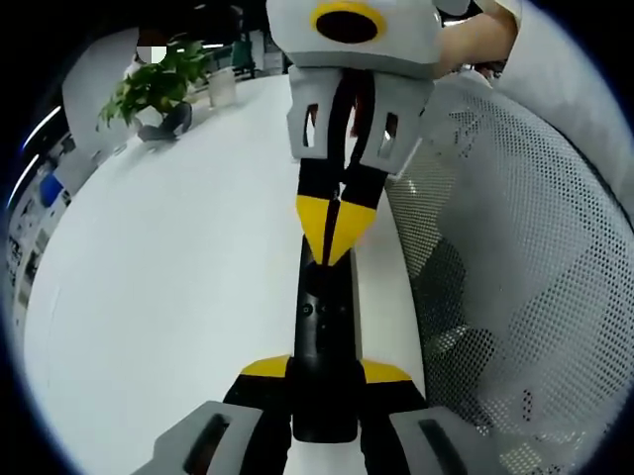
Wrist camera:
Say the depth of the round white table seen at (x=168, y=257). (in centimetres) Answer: 18.6 centimetres
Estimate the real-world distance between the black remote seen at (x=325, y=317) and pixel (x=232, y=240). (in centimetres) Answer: 12.2 centimetres
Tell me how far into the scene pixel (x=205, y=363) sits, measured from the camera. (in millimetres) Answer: 133 millimetres
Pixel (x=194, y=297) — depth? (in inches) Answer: 6.4 inches
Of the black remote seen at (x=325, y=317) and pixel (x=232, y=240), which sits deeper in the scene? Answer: Pixel (x=232, y=240)
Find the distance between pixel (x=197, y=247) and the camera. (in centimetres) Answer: 19.4 centimetres
